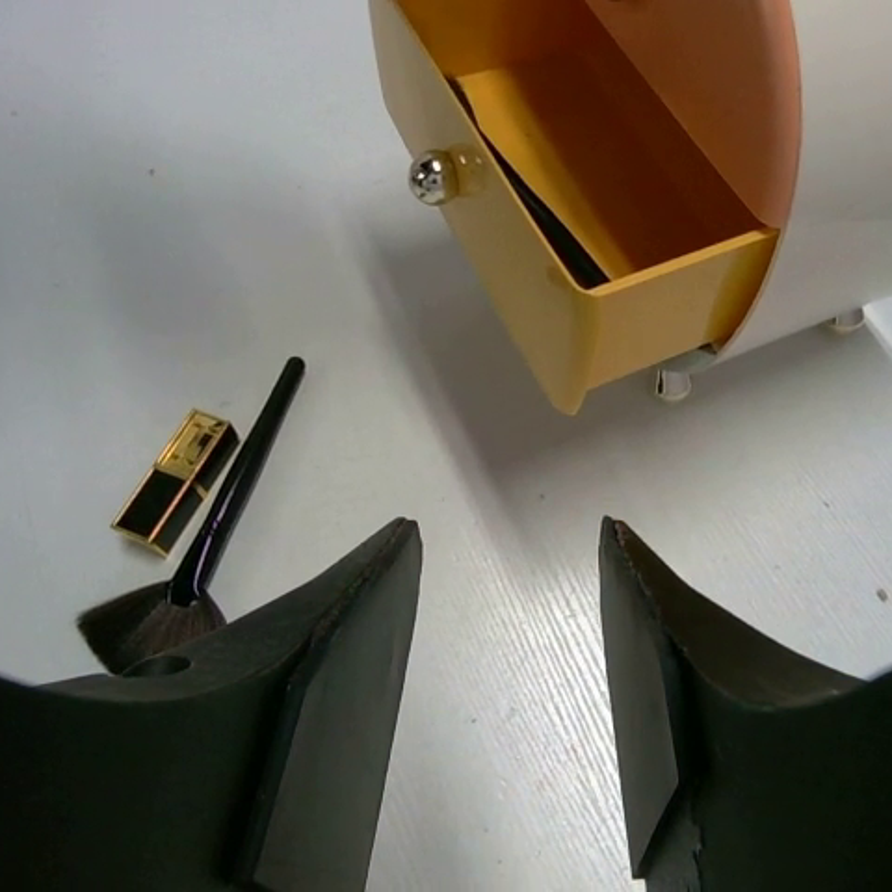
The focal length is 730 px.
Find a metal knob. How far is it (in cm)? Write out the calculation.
Position in the image: (433, 171)
Endpoints: (433, 151), (433, 205)
Size in pixels = 205 - 151 = 54 px
Physical size ≈ 2.2 cm
Distance = focal length * physical size / size in pixels = 730 * 2.2 / 54 = 29.7 cm
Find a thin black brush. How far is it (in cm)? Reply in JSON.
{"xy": [149, 621], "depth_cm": 34.9}
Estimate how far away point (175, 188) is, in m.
0.486
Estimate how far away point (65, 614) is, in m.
0.356
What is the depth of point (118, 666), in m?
0.341
